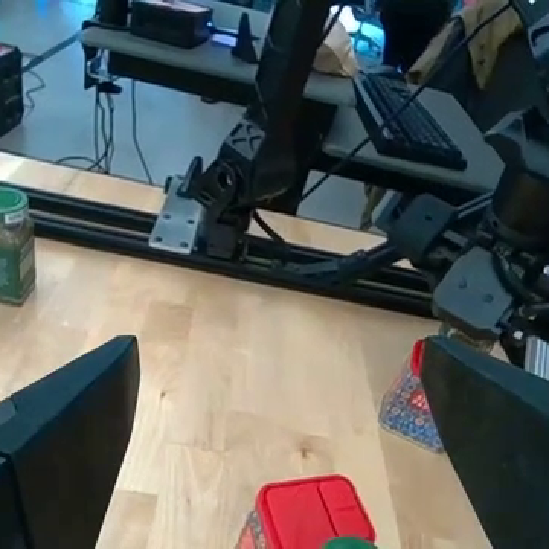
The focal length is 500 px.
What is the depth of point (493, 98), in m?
1.516
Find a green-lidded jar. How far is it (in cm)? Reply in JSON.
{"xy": [5, 223], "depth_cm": 42.5}
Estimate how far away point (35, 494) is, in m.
0.063
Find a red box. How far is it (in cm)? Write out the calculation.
Position in the image: (310, 511)
Opposite edges: (247, 520), (363, 507)
Size in the image = √((363 - 247)² + (520 - 507)²) = 117 px
Actual size ≈ 7.0 cm
Depth = focal length · actual size / size in the image = 500 · 7.0 / 117 = 29.9 cm
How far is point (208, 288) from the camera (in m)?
0.563
